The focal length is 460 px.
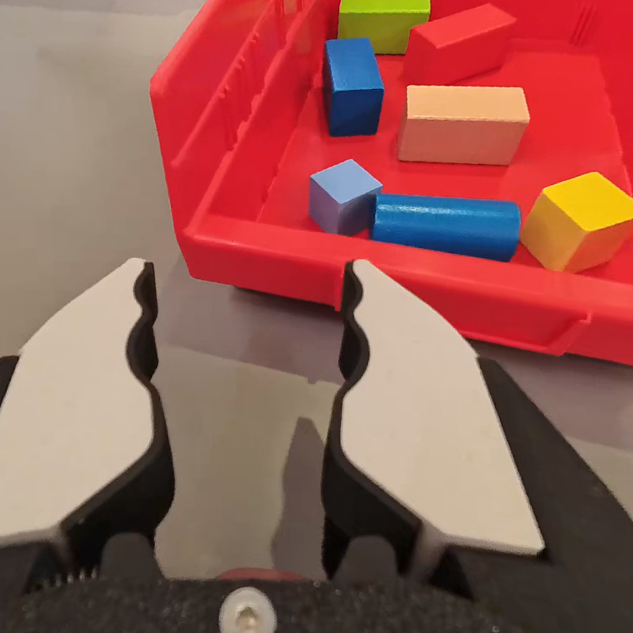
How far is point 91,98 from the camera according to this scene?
0.312m

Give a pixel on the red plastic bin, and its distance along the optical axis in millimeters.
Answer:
(478, 302), 165 millimeters

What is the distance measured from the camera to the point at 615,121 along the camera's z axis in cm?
29.5

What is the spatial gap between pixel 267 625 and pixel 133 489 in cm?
2.7

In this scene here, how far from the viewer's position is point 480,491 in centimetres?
7.2

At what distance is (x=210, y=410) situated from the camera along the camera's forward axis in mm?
186

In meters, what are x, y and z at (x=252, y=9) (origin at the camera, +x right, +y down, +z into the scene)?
(-0.031, -0.139, 0.201)

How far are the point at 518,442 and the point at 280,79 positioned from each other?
0.228 m

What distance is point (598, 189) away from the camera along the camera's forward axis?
21.8 cm

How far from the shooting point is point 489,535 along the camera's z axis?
0.066 meters

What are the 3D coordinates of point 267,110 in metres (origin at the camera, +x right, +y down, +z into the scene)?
(-0.028, -0.106, 0.234)

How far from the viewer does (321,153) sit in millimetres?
277

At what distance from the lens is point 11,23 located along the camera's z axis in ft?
1.244

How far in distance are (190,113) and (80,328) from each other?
100 millimetres
